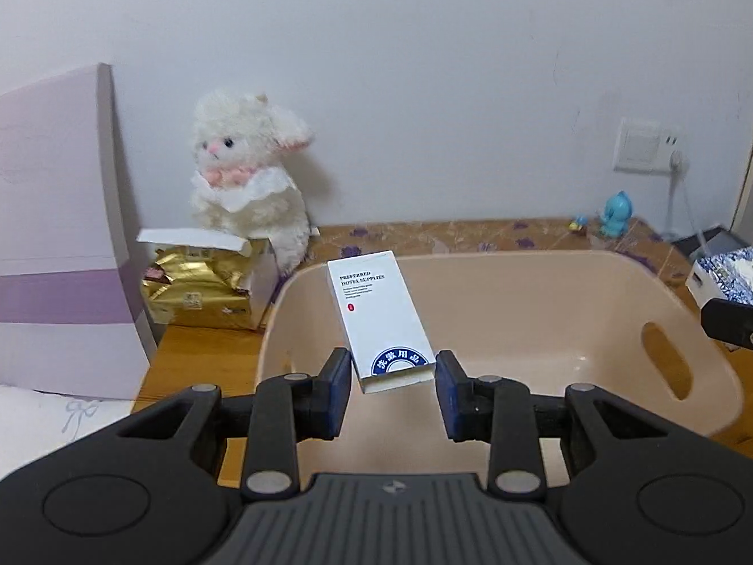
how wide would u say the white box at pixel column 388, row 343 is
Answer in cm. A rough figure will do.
about 3 centimeters

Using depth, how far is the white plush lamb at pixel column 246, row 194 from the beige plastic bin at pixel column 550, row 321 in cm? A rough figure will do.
about 35 centimeters

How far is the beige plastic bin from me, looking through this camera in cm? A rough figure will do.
about 37 centimeters

